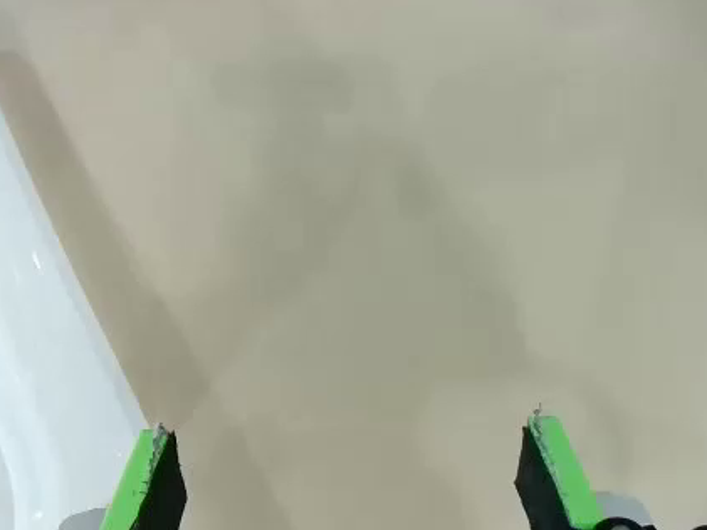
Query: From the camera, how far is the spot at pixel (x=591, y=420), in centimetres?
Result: around 22.9 cm
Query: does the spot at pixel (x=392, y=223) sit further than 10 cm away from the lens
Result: yes
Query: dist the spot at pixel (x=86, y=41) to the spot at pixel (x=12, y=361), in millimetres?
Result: around 201 mm
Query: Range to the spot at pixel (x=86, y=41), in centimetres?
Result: around 27.8 cm
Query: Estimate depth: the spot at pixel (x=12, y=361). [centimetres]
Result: around 14.3 cm
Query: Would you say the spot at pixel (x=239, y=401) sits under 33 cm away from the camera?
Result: yes
